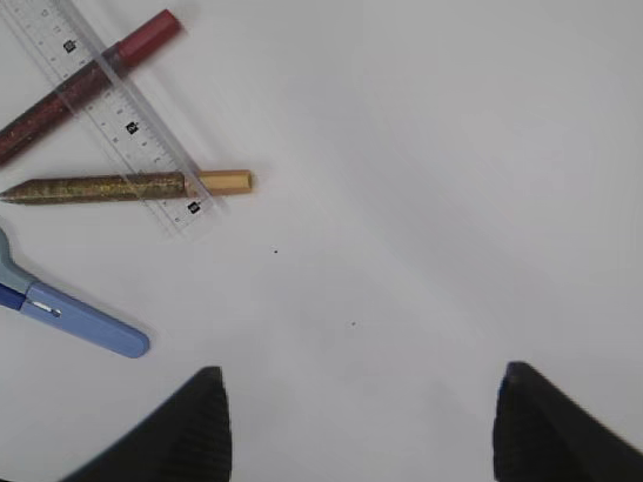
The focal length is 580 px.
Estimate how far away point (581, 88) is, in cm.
30.9
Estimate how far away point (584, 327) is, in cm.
32.2
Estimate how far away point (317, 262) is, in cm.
31.9
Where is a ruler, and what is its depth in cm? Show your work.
Location: (51, 28)
Edges: (86, 122), (133, 86)
Apparent span = sqrt((133 - 86)^2 + (122 - 86)^2) = 59 px
Physical span ≈ 3.0 cm
Depth = focal length * physical span / apparent span = 580 * 3.0 / 59 = 29.5 cm
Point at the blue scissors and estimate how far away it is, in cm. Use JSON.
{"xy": [14, 288], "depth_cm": 31.3}
